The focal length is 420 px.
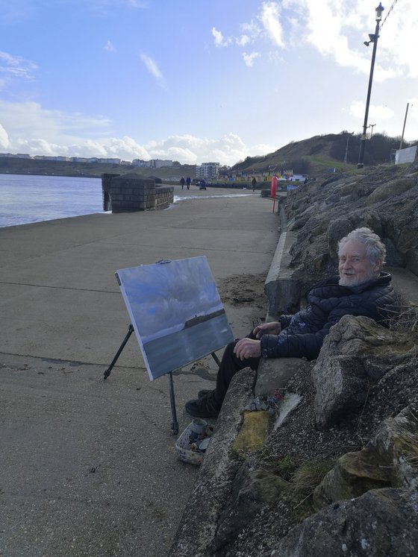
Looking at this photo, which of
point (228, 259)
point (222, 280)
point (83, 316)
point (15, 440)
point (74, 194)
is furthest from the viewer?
point (74, 194)

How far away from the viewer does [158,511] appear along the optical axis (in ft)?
7.50

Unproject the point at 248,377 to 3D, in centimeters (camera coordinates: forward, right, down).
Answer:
(289, 28, 68)

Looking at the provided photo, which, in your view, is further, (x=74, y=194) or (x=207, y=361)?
(x=74, y=194)

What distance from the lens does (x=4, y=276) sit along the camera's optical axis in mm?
6906

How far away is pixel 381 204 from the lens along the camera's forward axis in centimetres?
538

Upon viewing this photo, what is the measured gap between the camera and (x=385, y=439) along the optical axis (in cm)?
137

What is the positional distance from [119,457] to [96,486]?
27 centimetres

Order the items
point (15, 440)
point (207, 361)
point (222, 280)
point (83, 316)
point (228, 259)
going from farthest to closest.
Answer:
point (228, 259), point (222, 280), point (83, 316), point (207, 361), point (15, 440)

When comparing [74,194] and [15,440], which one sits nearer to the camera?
[15,440]

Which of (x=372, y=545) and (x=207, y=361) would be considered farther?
(x=207, y=361)

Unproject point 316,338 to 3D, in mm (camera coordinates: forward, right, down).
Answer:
(2713, 693, 387)

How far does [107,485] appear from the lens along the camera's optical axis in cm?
246

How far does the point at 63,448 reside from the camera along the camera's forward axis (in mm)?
2777

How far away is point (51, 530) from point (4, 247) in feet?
27.3

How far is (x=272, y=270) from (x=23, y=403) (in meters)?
3.87

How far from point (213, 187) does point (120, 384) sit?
5506cm

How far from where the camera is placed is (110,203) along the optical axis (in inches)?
852

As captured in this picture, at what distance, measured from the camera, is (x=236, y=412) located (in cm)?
254

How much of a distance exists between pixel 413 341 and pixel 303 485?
1019 mm

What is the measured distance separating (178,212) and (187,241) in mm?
8895

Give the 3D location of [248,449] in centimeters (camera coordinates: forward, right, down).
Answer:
(210, 20, 86)

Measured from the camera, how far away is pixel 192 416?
10.5ft
